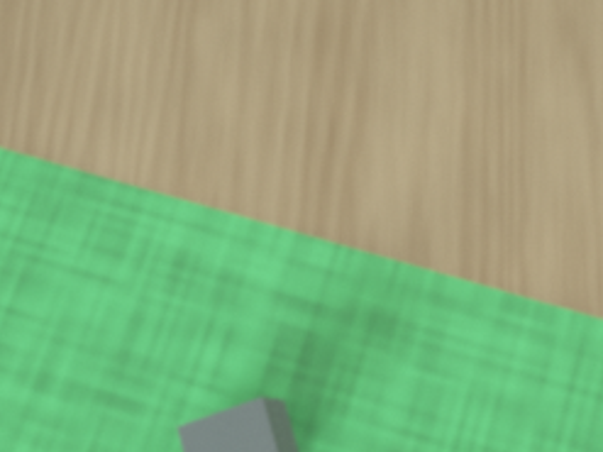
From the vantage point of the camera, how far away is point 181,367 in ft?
1.119

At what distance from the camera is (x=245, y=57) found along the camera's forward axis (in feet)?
1.189

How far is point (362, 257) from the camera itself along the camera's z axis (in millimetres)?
336

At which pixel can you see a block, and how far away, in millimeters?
(238, 443), 299 millimeters

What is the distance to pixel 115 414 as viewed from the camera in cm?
34.2

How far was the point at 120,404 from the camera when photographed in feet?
1.124

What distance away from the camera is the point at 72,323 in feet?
1.157
